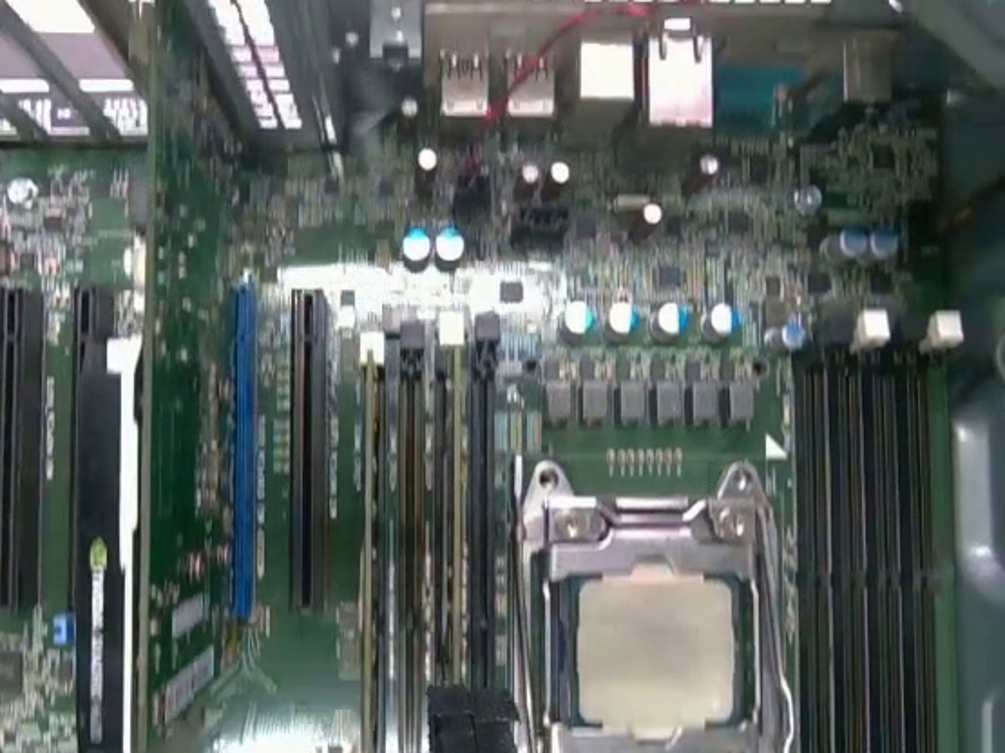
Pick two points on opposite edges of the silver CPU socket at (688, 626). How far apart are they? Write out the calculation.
Real span ≈ 6.7 cm
Opposite edges: (542, 626), (781, 626)
Span in pixels = 781 − 542 = 239 px
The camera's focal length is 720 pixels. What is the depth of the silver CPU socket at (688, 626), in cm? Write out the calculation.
Depth = focal length × real span / span in pixels = 720 × 6.7 / 239 = 20.2 cm
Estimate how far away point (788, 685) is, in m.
0.201
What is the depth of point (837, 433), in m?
0.204
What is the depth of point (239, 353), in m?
0.196
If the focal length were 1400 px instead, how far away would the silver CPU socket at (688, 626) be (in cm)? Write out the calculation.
Depth = focal length × real span / span in pixels = 1400 × 6.7 / 239 = 39.2 cm
